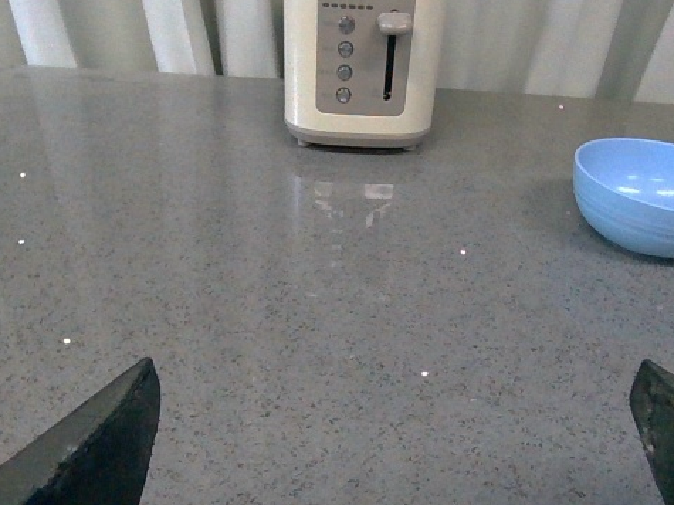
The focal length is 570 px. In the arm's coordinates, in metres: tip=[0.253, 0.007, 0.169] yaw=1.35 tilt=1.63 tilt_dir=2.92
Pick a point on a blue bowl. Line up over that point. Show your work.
Blue bowl: at (657, 220)
Going straight down, the gripper lands: below the picture
Gap right in the picture ≈ 0.206 m
Gap up in the picture ≈ 0.261 m
Picture right, in the arm's axes = (cos(yaw), sin(yaw)) = (cos(1.35), sin(1.35)) = (0.219, 0.976)
Picture up, in the arm's axes = (-sin(yaw), cos(yaw)) = (-0.976, 0.219)
Move = gap right · picture right + gap up · picture up = 0.206 · (0.219, 0.976) + 0.261 · (-0.976, 0.219) = (-0.210, 0.258) m
Target = tip + move = (0.253, 0.007) + (-0.210, 0.258) = (0.043, 0.265) m
Distance to move = √((-0.210)² + 0.258²) = 0.333 m
Lined up before moving (within 0.02 m)? 0.333 ≥ 0.02, so no
